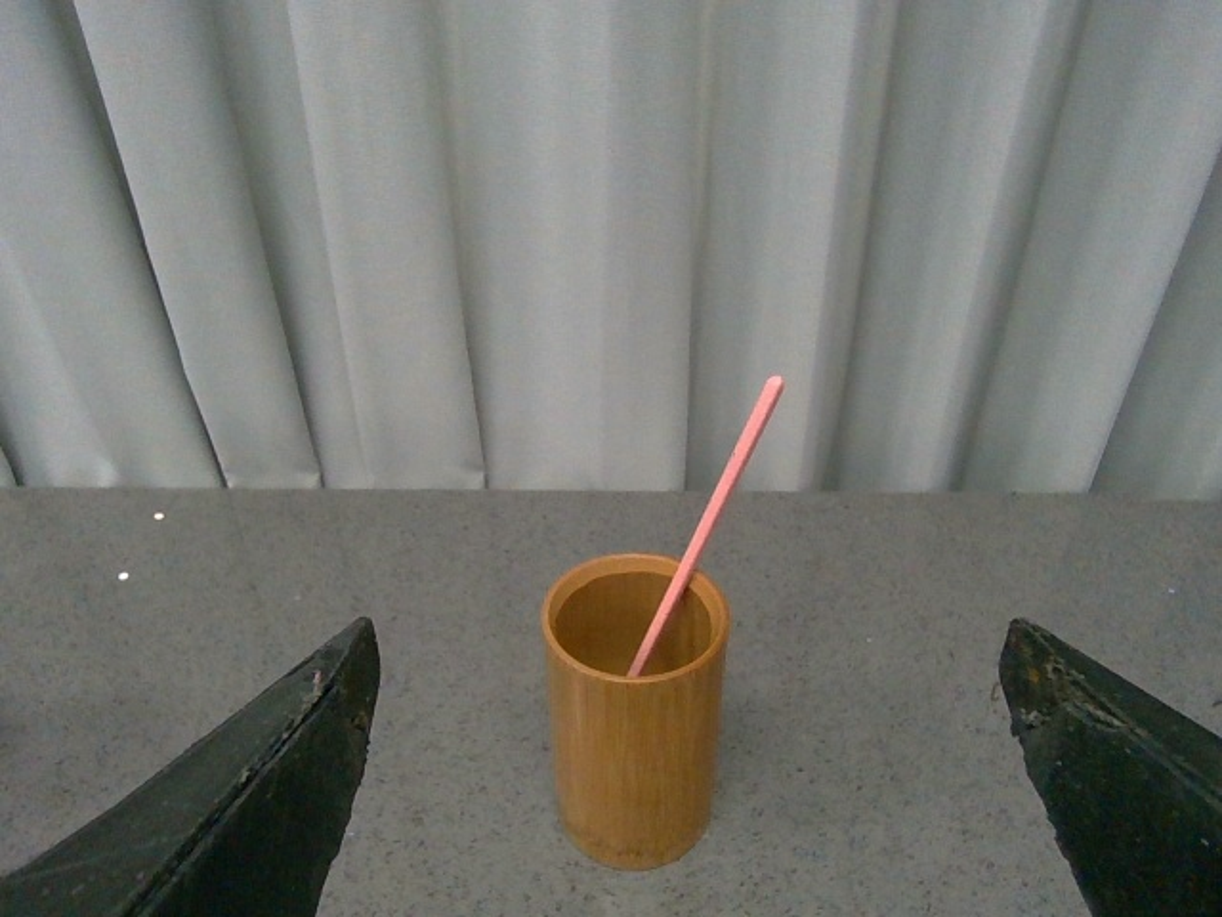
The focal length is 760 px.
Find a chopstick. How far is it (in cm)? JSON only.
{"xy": [707, 526], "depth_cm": 33.8}
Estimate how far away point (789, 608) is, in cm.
51.6
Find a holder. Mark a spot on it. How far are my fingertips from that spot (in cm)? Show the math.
Where the fingertips would meet: at (671, 638), depth ≈ 10.0 cm
Holder: at (634, 767), depth ≈ 31.8 cm
Forward = object depth − fingertip depth = 31.8 − 10.0 = 21.8 cm
Right of the fingertips ≈ 0.2 cm
Down from the fingertips ≈ 10.3 cm
Straight-line distance = √(forward² + right² + down²) = √(21.8² + 0.2² + 10.3²) = 24.1 cm
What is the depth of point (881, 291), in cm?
61.2
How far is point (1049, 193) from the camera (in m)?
0.571
